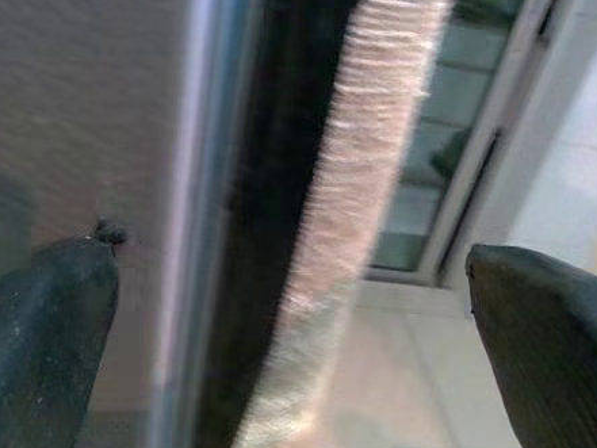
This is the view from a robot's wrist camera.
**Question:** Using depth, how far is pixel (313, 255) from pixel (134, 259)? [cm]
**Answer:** 3.6

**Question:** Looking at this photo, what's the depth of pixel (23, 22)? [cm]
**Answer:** 7.8

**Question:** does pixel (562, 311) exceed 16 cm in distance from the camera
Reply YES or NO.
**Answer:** NO

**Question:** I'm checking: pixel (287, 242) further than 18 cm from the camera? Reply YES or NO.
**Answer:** NO

